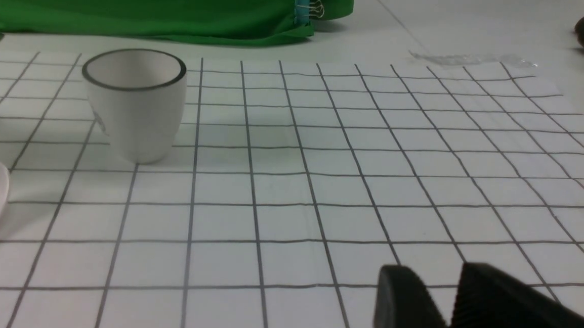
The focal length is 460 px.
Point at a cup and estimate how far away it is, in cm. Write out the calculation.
Position in the image: (135, 77)
Edge pixels: (134, 49), (134, 161)
Size in pixels = 161 - 49 = 112 px
Real size ≈ 9.3 cm
Depth = focal length * real size / size in pixels = 460 * 9.3 / 112 = 38.2 cm
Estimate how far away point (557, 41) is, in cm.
71.2
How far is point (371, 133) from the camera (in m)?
0.454
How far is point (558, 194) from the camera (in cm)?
39.4
